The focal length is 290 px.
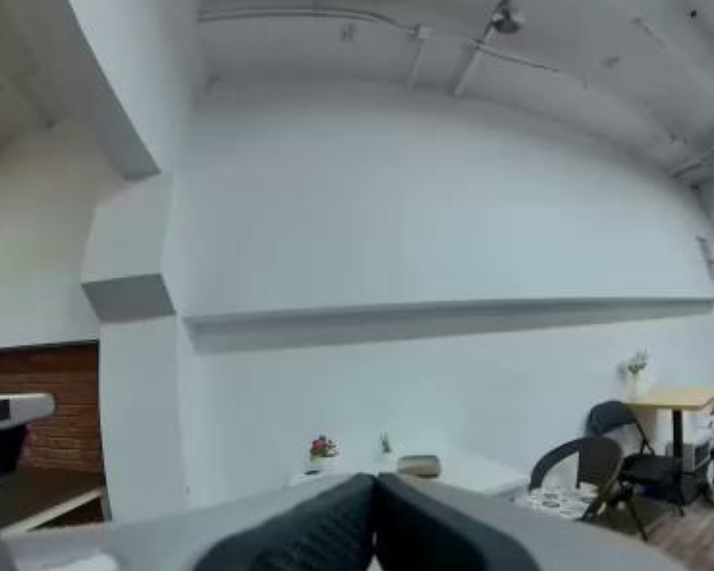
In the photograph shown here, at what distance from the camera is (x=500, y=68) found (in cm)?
180.2

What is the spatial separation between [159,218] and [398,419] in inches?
56.83

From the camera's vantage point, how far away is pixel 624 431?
1.417 metres

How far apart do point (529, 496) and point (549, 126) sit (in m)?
2.788

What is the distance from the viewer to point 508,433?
136.2 centimetres

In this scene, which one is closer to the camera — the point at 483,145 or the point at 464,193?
the point at 464,193

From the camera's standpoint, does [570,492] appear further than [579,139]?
No

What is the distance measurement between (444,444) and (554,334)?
101.3cm

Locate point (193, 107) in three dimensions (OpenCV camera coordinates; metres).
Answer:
(-1.002, -1.122, 1.587)

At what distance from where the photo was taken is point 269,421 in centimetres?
124.9

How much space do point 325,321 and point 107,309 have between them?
3.412 ft

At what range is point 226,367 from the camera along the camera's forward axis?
1.308 meters

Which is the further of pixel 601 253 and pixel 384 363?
pixel 601 253

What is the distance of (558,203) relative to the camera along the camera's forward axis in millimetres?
1776

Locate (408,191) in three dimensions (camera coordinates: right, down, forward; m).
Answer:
(0.277, -0.522, 1.588)

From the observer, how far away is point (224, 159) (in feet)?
4.980

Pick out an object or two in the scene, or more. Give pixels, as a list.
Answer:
- small glasses case (421, 465)

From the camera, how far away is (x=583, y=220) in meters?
1.772
